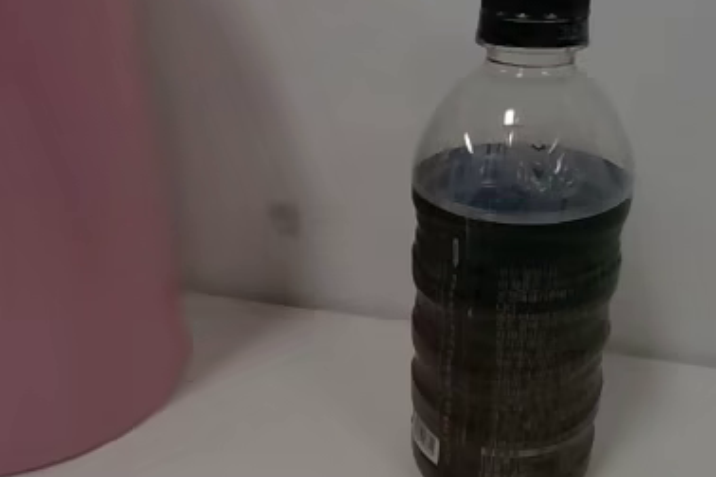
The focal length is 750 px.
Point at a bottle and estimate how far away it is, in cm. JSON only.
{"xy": [523, 195], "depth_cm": 21.2}
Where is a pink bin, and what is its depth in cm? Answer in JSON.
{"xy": [65, 296], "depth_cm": 28.2}
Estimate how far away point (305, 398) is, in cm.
34.0
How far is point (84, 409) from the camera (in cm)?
30.3
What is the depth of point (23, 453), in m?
0.296
